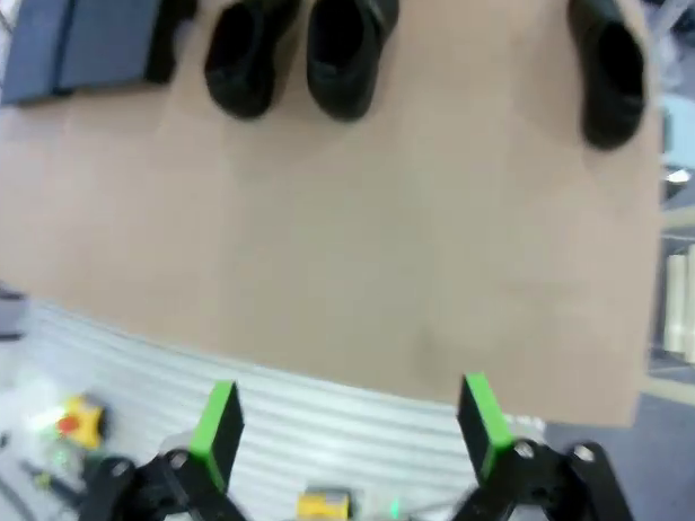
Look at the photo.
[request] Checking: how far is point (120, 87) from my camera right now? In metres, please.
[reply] About 0.547 m.
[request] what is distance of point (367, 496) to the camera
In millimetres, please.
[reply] About 556 mm.
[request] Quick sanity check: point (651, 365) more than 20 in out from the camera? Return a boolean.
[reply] True
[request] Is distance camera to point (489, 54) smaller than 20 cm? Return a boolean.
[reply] False
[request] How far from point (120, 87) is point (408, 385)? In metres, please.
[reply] About 0.610 m.
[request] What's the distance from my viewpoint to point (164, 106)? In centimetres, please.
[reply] About 52.3 cm.
